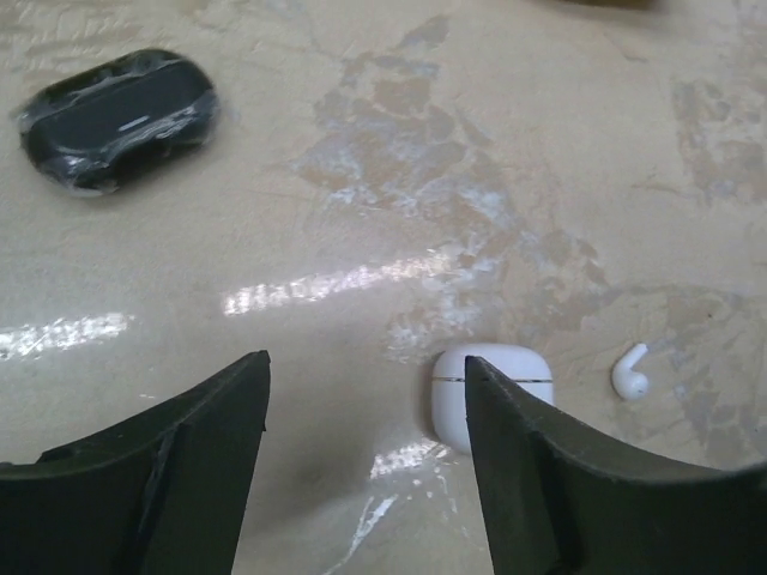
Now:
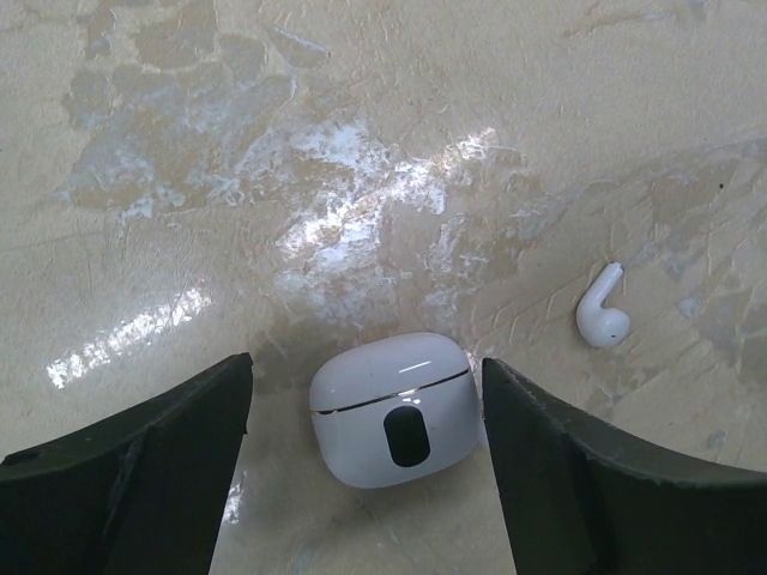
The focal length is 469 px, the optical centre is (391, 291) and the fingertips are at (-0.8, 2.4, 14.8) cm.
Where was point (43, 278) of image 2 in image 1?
[258, 219]
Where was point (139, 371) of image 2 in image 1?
[306, 313]
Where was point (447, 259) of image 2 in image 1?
[538, 305]
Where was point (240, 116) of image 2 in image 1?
[428, 159]
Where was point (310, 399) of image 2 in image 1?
[435, 369]
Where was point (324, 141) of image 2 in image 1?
[477, 196]
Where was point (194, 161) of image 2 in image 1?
[390, 177]
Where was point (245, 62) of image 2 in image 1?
[440, 127]
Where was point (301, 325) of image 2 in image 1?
[431, 318]
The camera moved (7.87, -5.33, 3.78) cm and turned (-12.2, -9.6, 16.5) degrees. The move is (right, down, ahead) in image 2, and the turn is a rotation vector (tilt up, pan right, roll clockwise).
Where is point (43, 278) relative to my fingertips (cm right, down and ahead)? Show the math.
Match in image 1: (258, 219)
Lens distortion: small
With the camera's turn undone = (258, 219) rotated by (12.2, 9.6, -16.5) degrees = (305, 149)
Disparity in x = 305 - 43 = 262 px
Pixels from centre = 305 - 391 = -86 px
Depth = (focal length * move right - pixels from centre * move ahead) / disparity = (469 * 7.87 - (-86) * 3.78) / 262 = (3691.03 - (-325.08)) / 262 = 4016.11 / 262 = 15.3 cm
Right of the camera = (x - centre x) * depth / focal length = (43 - 391) * 15.3 / 469 = -11.4 cm
Down from the camera = (y - centre y) * depth / focal length = (278 - 291) * 15.3 / 469 = -0.4 cm
Offset = (right, down, depth) - fingertips = (-11.4, -0.4, 15.3) - (-0.8, 2.4, 14.8) = (-10.6, -2.8, 0.5) cm
Would the fingertips close on that exact spot? no
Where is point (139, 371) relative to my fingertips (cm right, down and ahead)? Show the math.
Match in image 1: (306, 313)
Lens distortion: small
With the camera's turn undone = (306, 313) rotated by (12.2, 9.6, -16.5) degrees = (380, 226)
Disparity in x = 380 - 139 = 241 px
Pixels from centre = 380 - 391 = -11 px
Depth = (focal length * move right - pixels from centre * move ahead) / disparity = (469 * 7.87 - (-11) * 3.78) / 241 = (3691.03 - (-41.58)) / 241 = 3732.61 / 241 = 15.5 cm
Right of the camera = (x - centre x) * depth / focal length = (139 - 391) * 15.5 / 469 = -8.3 cm
Down from the camera = (y - centre y) * depth / focal length = (371 - 291) * 15.5 / 469 = 2.6 cm
Offset = (right, down, depth) - fingertips = (-8.3, 2.6, 15.5) - (-0.8, 2.4, 14.8) = (-7.5, 0.2, 0.7) cm
Would the fingertips close on that exact spot? no
